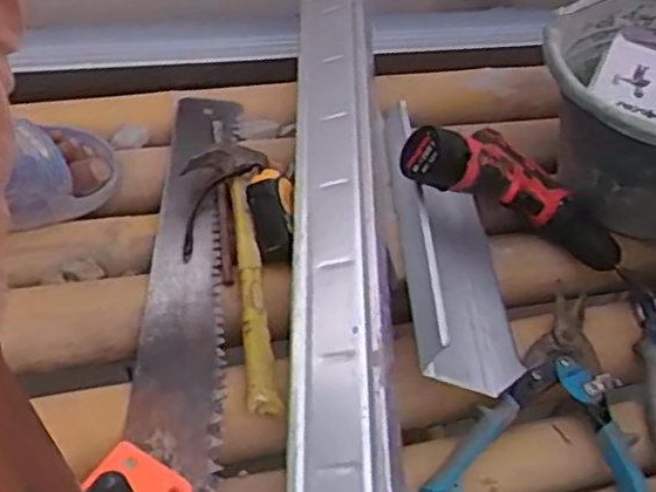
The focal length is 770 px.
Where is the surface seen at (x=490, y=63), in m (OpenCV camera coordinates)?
(0.211, -0.237, 1.003)

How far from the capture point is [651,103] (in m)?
0.776

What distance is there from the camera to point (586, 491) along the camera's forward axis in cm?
61.1

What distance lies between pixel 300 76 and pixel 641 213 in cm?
37.3

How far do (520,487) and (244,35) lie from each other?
687mm

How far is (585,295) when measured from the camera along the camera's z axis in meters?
0.781

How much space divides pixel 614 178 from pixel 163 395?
18.14 inches

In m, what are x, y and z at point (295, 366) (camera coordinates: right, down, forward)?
(-0.025, 0.093, 0.598)

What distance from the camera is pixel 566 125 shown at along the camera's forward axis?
0.755m

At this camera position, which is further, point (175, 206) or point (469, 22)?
point (469, 22)

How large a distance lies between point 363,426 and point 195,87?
1.489 feet

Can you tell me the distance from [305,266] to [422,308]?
10.4cm

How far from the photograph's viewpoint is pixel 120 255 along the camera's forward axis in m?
0.695

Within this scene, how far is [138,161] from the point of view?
759mm

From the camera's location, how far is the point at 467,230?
2.323ft

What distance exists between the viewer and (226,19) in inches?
40.74

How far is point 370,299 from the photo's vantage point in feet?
1.990

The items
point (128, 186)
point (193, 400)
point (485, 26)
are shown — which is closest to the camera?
point (193, 400)

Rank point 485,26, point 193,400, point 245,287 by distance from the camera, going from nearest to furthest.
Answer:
point 193,400, point 245,287, point 485,26

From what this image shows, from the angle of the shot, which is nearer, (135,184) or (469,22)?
(135,184)

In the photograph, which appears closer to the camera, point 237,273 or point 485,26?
point 237,273

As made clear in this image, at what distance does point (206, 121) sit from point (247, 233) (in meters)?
0.168

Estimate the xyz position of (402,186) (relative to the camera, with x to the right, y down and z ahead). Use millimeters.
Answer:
(67, -53, 698)
